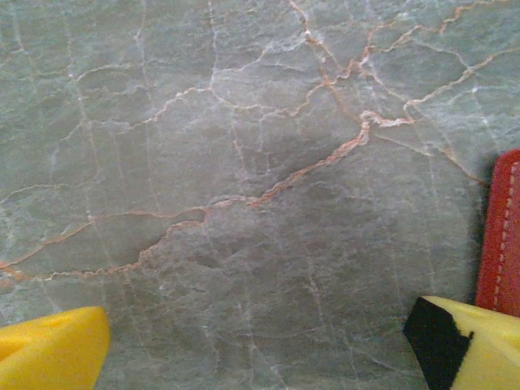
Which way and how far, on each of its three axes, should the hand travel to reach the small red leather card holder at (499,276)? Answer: right 6.4 centimeters; up 1.5 centimeters; back 0.1 centimeters
